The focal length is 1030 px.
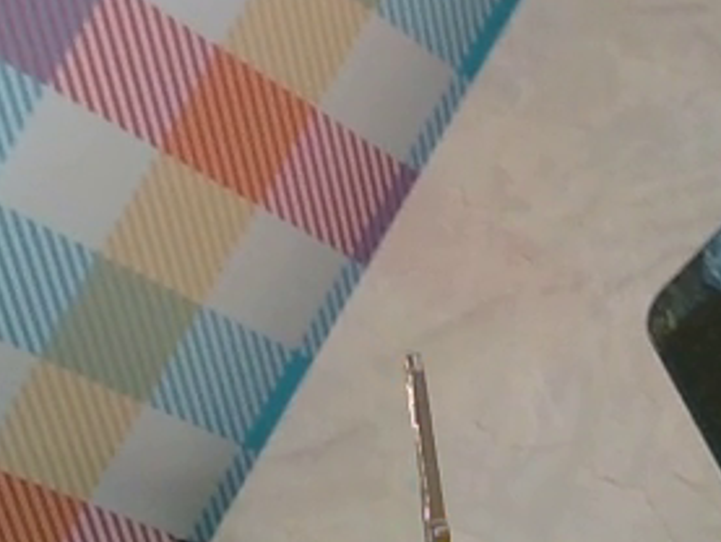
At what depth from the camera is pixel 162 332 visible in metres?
0.791

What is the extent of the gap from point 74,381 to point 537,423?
40.0 centimetres

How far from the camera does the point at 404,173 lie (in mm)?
832

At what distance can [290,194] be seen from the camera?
80.2 centimetres

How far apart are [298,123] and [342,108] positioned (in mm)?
38

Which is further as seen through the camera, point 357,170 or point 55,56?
point 357,170

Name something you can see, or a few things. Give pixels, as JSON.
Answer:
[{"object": "key", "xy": [430, 496]}]

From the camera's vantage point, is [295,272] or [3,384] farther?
[295,272]

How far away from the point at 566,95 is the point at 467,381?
0.195 metres

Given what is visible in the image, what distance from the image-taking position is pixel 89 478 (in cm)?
79.7

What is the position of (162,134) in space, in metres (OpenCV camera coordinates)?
(-0.143, -0.100, 0.758)

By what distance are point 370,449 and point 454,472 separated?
96mm

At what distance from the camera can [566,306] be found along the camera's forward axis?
1.756 feet

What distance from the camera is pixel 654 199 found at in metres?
0.514

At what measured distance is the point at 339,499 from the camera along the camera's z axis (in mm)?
641

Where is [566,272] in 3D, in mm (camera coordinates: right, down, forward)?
(112, 1, 549)

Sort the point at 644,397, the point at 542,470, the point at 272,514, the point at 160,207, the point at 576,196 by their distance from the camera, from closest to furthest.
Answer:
the point at 644,397 → the point at 542,470 → the point at 576,196 → the point at 272,514 → the point at 160,207

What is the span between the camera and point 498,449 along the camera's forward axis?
529mm
